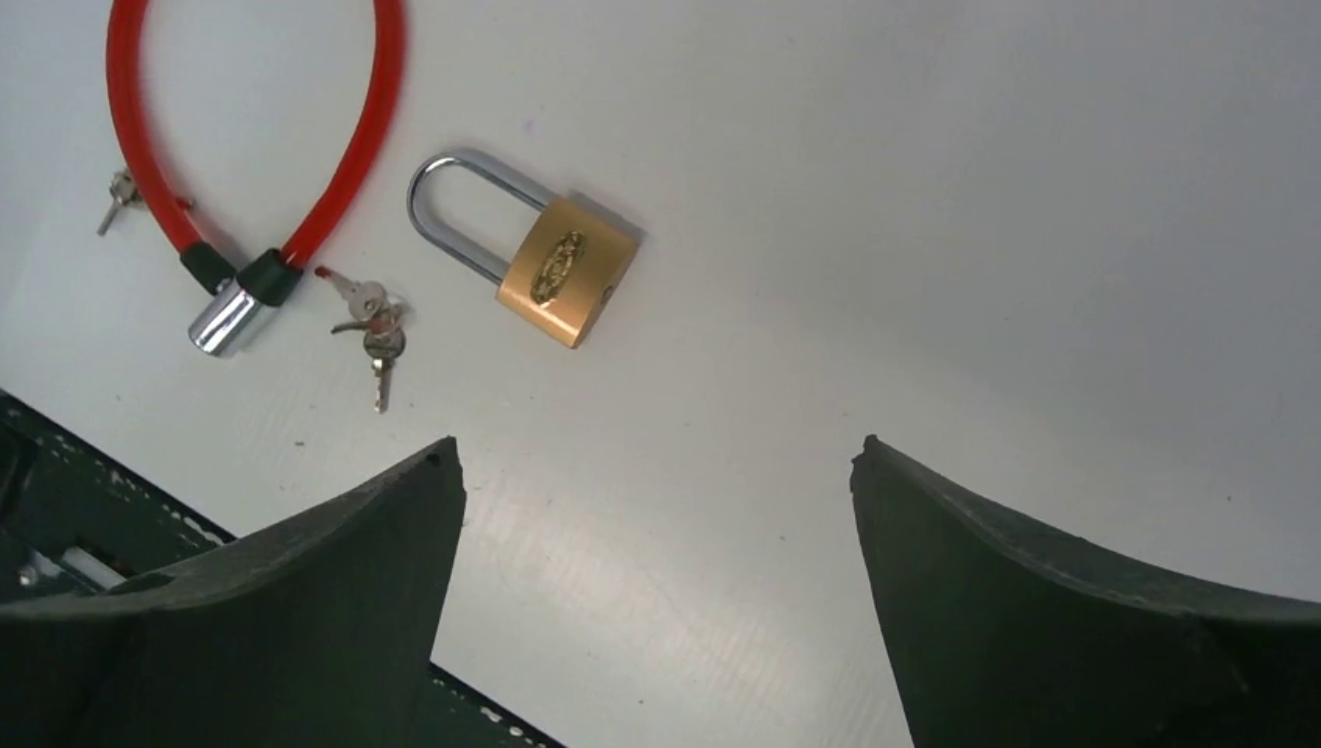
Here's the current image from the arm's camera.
Length of the straight line joining the silver shackle @ (469, 159) and the key @ (382, 346)?
A. 10 centimetres B. 22 centimetres
=> A
I'd like to know the width of the brass padlock.
A. 5 centimetres B. 4 centimetres
=> A
Guess how far the silver shackle is from the lens.
A. 33 centimetres B. 71 centimetres
=> A
